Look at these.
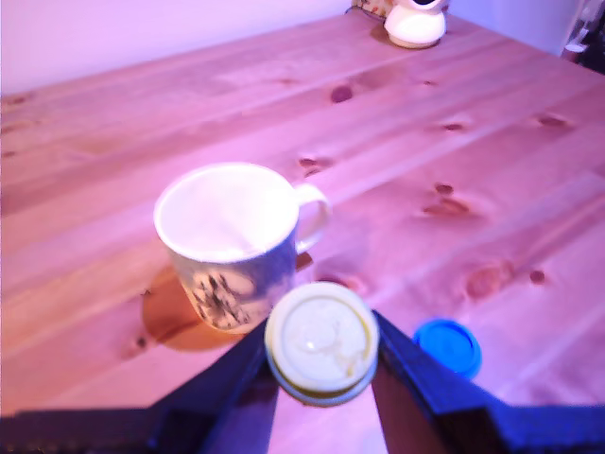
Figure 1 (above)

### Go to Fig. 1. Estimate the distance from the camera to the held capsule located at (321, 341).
~4.3 in.

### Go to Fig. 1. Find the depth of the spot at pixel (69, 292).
~12.1 in.

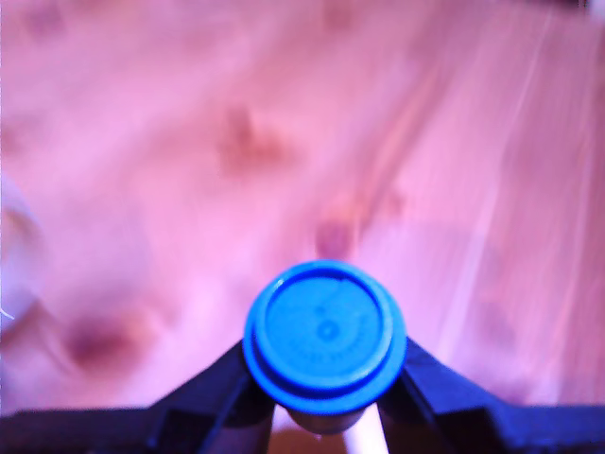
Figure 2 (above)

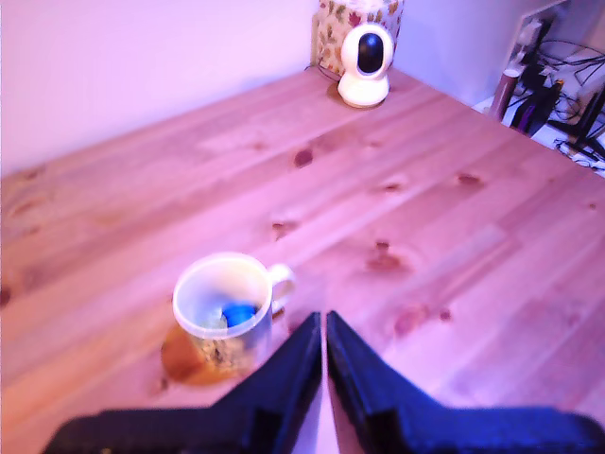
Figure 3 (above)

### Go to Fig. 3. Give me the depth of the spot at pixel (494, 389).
~15.3 in.

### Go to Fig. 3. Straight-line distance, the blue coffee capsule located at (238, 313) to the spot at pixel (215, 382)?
~2.5 in.

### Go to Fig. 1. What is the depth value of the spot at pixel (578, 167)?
~16.0 in.

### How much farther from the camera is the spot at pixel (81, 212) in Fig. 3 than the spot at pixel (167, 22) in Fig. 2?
8.9 in.

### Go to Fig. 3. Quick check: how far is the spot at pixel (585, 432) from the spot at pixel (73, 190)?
~24.7 in.

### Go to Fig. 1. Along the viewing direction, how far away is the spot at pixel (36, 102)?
~19.6 in.

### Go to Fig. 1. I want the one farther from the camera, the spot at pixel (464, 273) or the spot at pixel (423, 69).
The spot at pixel (423, 69).

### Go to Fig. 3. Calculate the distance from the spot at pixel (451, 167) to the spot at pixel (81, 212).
~19.6 in.

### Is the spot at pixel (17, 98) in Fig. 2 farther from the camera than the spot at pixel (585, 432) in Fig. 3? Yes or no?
Yes.

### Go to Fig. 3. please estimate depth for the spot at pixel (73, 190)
~22.5 in.

